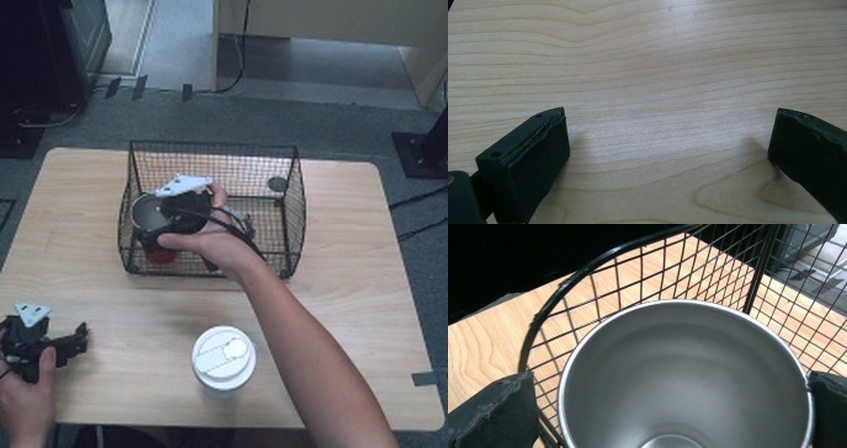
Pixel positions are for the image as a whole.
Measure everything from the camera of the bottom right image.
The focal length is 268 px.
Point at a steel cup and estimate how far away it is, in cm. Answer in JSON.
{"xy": [685, 405], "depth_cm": 13.3}
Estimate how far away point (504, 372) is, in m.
0.28
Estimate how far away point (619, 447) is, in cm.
13.7
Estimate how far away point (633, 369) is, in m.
0.12
